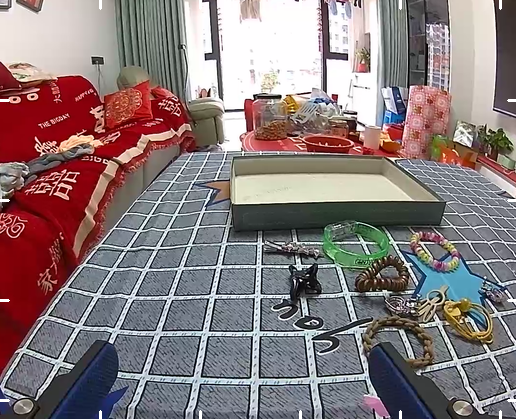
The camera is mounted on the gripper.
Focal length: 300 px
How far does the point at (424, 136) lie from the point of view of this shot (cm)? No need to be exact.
The point at (424, 136) has a depth from the camera of 243 cm.
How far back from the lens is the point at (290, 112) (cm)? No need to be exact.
The camera depth at the point at (290, 112) is 166 cm.
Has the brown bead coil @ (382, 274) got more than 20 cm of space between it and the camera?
Yes.
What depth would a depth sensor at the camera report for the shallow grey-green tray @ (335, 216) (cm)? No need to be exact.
The shallow grey-green tray @ (335, 216) is at a depth of 35 cm.
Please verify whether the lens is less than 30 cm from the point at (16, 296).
No.
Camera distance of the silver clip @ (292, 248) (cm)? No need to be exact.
The silver clip @ (292, 248) sits 31 cm from the camera.
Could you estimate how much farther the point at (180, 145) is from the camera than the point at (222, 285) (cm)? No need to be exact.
The distance from the camera to the point at (180, 145) exceeds that to the point at (222, 285) by 213 cm.
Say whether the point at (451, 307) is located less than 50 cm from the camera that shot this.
Yes.
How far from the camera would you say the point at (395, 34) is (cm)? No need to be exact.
In camera coordinates, the point at (395, 34) has a depth of 286 cm.
